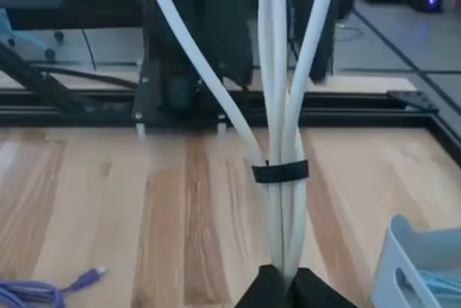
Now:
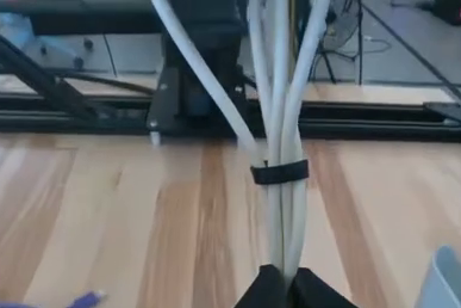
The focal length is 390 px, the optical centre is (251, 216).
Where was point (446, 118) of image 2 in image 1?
[407, 105]
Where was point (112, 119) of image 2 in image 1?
[98, 113]
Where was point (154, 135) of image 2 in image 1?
[139, 127]
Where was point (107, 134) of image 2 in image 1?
[94, 126]
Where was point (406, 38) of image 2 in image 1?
[377, 26]
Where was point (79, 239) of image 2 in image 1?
[77, 223]
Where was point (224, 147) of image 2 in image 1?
[205, 137]
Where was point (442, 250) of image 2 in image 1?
[396, 219]
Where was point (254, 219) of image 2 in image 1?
[235, 200]
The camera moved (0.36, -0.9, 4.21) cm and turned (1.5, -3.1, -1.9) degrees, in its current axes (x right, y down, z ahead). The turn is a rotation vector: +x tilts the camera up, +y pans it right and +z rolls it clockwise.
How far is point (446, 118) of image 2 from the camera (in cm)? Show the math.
In image 1: (407, 105)
Lens distortion: small
With the camera's turn undone = (407, 105) rotated by (-1.5, 3.1, 1.9) degrees = (434, 119)
Disparity in x = 434 - 446 = -12 px
Pixels from centre = 434 - 251 = 183 px
Depth = (focal length · move right - pixels from centre · move ahead) / disparity = (390 · 0.36 - 183 · 4.21) / (-12) = (140.4 - 770.43) / (-12) = -630.03 / (-12) = 52.5 cm
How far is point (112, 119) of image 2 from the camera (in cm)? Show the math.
In image 1: (98, 113)
Lens distortion: small
With the camera's turn undone = (98, 113) rotated by (-1.5, 3.1, 1.9) degrees = (126, 121)
Disparity in x = 126 - 112 = 14 px
Pixels from centre = 126 - 251 = -125 px
Depth = (focal length · move right - pixels from centre · move ahead) / disparity = (390 · 0.36 - (-125) · 4.21) / 14 = (140.4 - (-526.25)) / 14 = 666.65 / 14 = 47.6 cm
